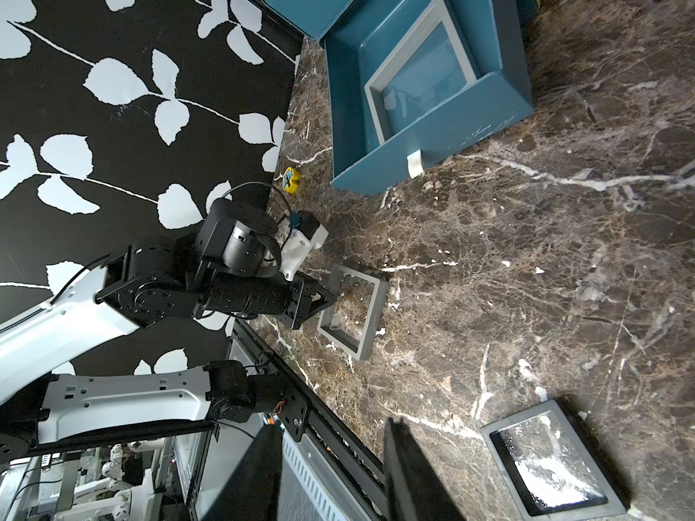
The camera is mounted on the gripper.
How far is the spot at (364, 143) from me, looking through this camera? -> 0.376m
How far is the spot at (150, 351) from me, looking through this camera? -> 0.675m
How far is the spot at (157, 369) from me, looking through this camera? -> 0.692m
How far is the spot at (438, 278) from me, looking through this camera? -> 0.350m
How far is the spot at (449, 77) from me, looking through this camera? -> 0.296m
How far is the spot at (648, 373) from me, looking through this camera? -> 0.217m
